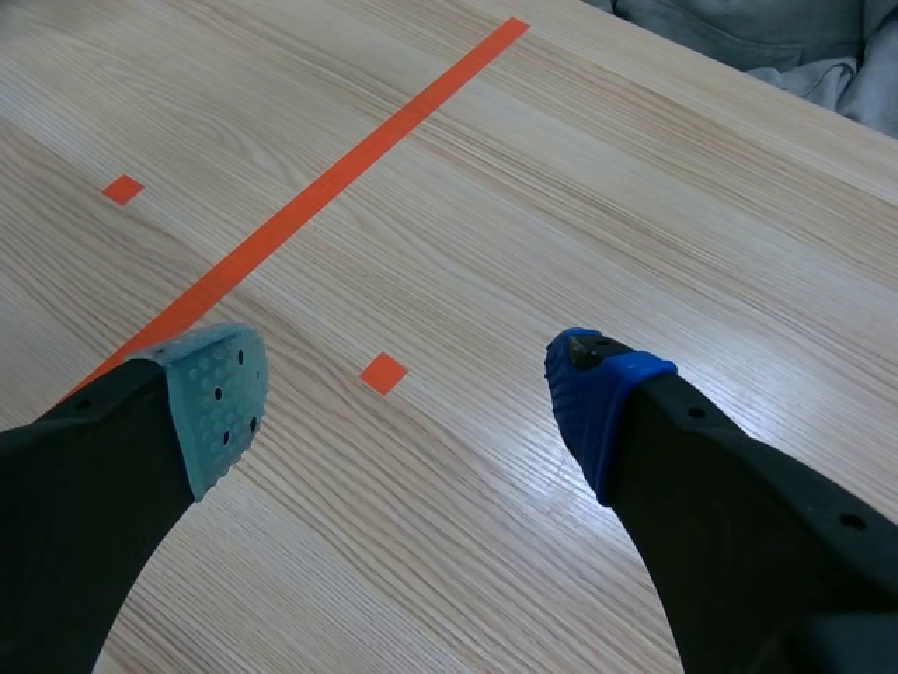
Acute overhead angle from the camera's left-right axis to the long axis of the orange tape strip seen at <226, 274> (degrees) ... 53
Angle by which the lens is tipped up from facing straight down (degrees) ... 29
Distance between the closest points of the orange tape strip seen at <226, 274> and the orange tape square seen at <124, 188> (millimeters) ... 80
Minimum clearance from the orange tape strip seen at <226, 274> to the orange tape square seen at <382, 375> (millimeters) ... 98
